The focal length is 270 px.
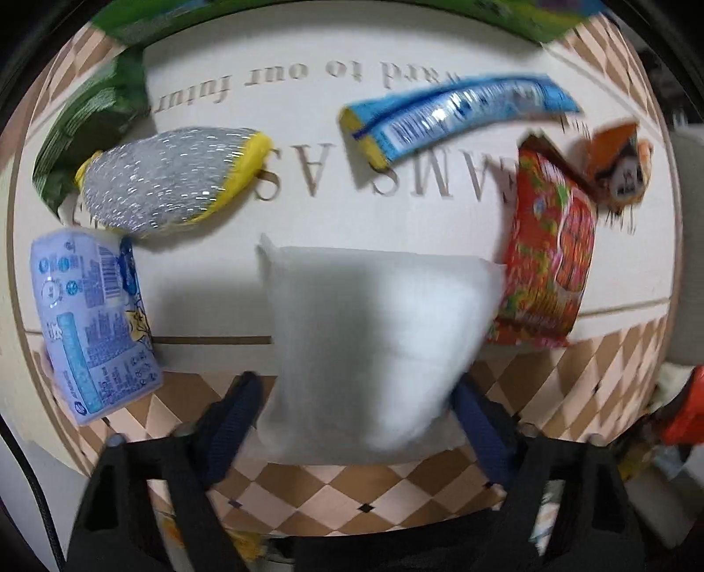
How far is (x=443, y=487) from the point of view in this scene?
14.0cm

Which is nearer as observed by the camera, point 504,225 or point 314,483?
point 504,225

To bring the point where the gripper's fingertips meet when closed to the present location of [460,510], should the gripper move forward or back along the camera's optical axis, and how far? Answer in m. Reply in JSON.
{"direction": "forward", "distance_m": 0.022}

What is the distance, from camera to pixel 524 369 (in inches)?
4.85

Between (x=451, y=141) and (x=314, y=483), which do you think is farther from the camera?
(x=314, y=483)

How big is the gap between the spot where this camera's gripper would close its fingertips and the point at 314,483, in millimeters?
77

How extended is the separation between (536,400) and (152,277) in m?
0.22

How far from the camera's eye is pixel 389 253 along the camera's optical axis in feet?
0.33

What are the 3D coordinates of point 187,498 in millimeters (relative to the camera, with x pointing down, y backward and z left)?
(46, -40, 39)

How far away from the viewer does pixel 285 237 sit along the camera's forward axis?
100mm

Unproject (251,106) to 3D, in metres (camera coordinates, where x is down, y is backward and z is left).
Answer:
(-0.081, -0.086, 0.043)

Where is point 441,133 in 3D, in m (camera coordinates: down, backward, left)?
(-0.063, -0.084, -0.033)

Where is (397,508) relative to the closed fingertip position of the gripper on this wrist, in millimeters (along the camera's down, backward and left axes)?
(108, -12, -29)

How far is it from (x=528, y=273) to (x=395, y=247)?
0.221ft

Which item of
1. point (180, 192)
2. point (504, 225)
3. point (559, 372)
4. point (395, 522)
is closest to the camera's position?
point (180, 192)

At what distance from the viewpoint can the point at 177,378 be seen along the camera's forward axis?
0.11 metres

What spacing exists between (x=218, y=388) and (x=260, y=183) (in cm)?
9.4

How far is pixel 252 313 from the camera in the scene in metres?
0.10

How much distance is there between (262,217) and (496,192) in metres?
0.10

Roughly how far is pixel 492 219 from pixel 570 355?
0.340ft

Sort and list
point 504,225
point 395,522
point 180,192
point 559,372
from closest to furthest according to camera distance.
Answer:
point 180,192
point 504,225
point 559,372
point 395,522

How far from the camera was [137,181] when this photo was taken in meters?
0.08

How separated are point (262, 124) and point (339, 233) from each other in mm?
57

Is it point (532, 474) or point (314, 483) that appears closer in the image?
point (532, 474)

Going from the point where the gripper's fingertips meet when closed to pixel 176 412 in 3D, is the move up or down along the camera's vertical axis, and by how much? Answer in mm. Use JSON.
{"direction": "down", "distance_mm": 27}

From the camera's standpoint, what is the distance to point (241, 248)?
9.9cm

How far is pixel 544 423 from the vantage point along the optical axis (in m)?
0.14
